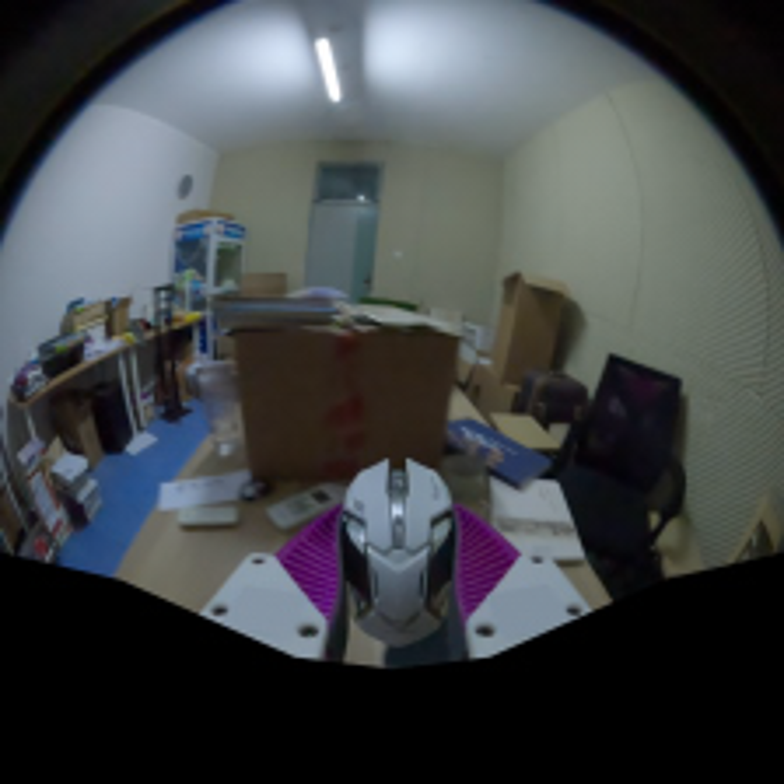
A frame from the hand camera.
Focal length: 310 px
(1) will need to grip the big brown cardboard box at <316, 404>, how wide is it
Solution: Edge to edge, the big brown cardboard box at <316, 404> spans 38.8 cm.
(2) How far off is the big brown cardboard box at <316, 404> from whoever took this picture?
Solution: The big brown cardboard box at <316, 404> lies at roughly 53.9 cm from the camera.
